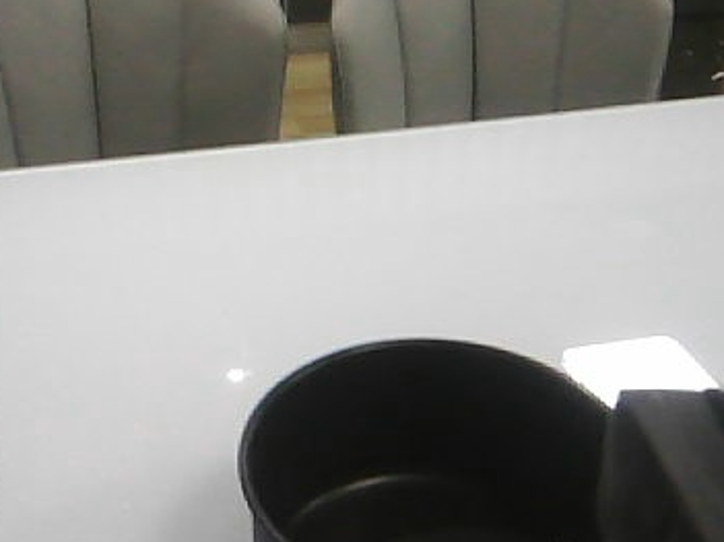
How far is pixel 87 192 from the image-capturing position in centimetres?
84.6

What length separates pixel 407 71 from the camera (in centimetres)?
140.9

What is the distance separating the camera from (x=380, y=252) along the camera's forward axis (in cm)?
76.7

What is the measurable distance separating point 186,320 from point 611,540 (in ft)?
1.942

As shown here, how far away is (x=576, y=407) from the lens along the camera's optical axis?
0.472 meters

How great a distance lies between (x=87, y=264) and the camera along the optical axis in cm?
74.4

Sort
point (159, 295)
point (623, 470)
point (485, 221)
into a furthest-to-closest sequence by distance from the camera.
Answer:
point (485, 221) → point (159, 295) → point (623, 470)

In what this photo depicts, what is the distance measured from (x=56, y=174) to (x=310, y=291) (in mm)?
298

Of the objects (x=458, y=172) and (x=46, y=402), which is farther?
(x=458, y=172)

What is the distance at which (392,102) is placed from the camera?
1.389 meters

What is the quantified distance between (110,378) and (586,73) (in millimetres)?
1001

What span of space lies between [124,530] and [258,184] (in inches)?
16.08

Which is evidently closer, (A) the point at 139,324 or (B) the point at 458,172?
(A) the point at 139,324

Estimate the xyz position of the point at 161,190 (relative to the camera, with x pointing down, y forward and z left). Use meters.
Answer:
(-0.069, 0.853, 0.171)

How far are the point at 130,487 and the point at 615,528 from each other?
18.41 inches

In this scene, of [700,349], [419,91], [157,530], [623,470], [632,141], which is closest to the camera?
[623,470]

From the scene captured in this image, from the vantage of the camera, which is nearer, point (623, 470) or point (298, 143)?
point (623, 470)

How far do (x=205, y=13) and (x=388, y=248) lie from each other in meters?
0.666

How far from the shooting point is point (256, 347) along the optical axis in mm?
658

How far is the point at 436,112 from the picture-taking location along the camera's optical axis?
4.785ft

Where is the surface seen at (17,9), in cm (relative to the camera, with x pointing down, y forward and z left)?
(-34.2, 128.4, 45.0)

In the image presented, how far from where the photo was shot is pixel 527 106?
58.07 inches

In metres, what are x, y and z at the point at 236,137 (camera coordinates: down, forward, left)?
(-0.181, 1.351, 0.170)
